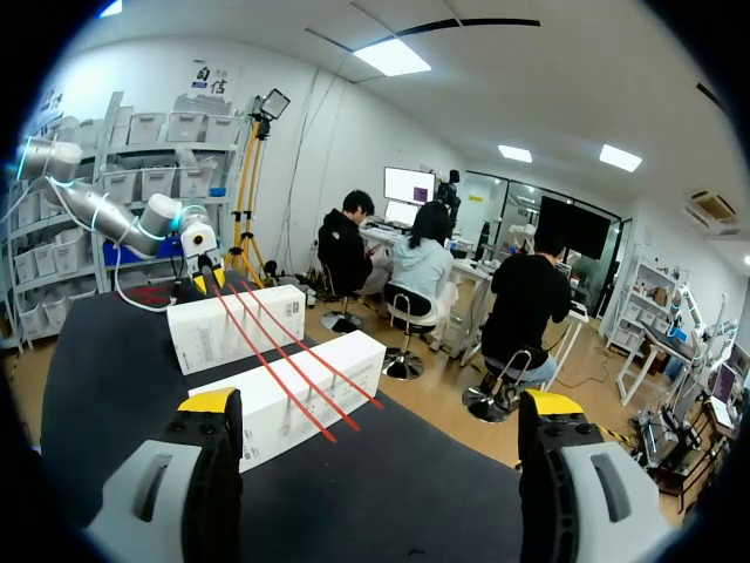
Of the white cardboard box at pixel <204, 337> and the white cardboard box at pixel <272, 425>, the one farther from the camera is the white cardboard box at pixel <204, 337>.
